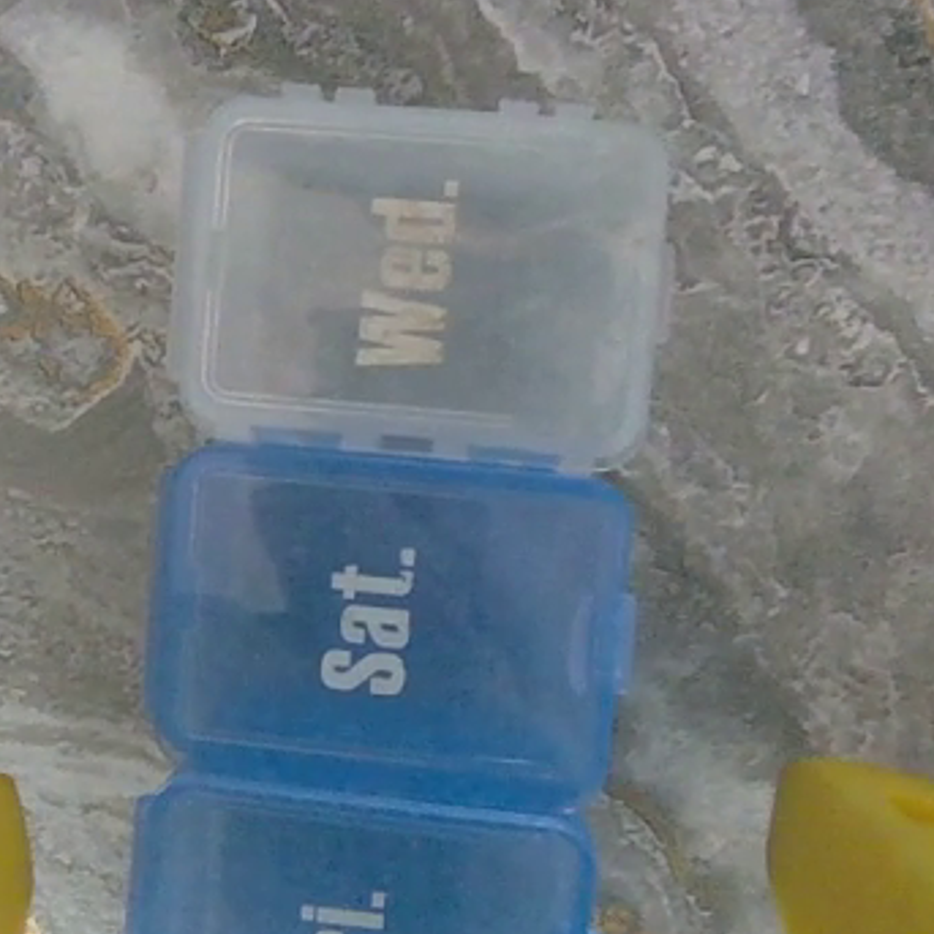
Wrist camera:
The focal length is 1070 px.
Distance of the blue box at column 309, row 932 relative to the pill box at column 412, row 279? Tell me briefly.
~5.6 centimeters

Does a 6 centimeters opening suffice to grasp the pill box at column 412, row 279 across its width? Yes or no?
Yes

Okay, and how long is the pill box at column 412, row 279? Tell me briefly.
It comes to about 4.1 centimeters.

